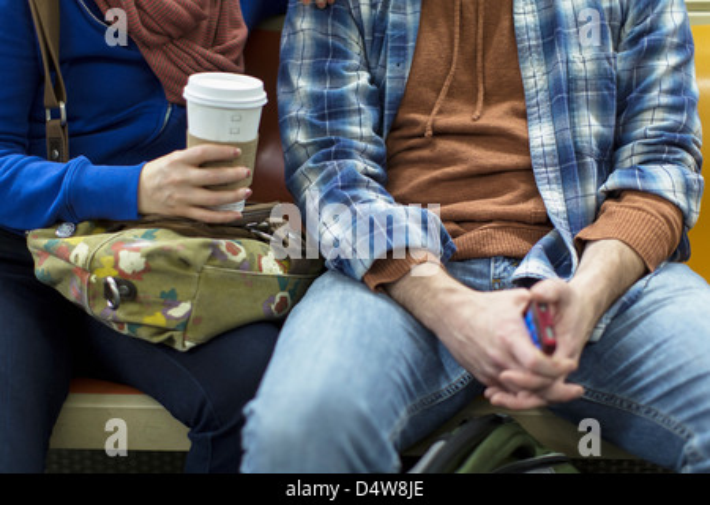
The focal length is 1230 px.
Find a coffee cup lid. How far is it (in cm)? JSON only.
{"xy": [224, 90], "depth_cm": 136.3}
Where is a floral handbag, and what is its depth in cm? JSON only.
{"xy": [172, 275], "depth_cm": 141.7}
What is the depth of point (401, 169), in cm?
163.7
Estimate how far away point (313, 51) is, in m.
1.614
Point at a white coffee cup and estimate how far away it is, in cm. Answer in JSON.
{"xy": [226, 115], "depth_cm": 138.2}
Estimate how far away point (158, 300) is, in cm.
142.2
